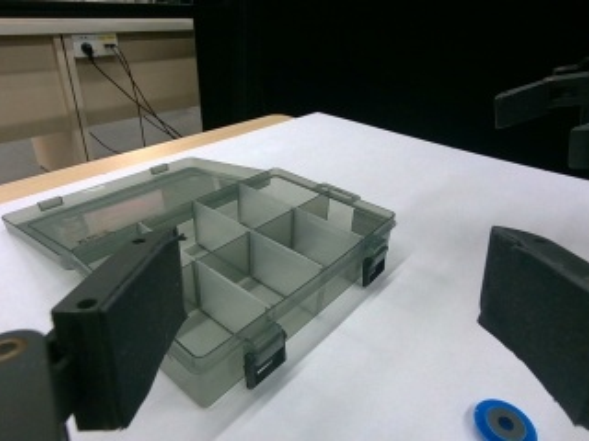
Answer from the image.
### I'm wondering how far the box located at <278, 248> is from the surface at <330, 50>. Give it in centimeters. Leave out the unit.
98.2

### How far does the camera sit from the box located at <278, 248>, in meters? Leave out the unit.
0.264

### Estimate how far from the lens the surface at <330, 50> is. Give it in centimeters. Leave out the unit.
110.6

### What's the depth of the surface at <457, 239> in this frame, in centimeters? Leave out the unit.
36.0

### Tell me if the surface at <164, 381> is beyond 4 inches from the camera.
Yes

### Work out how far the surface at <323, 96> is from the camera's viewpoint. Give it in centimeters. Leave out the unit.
117.0

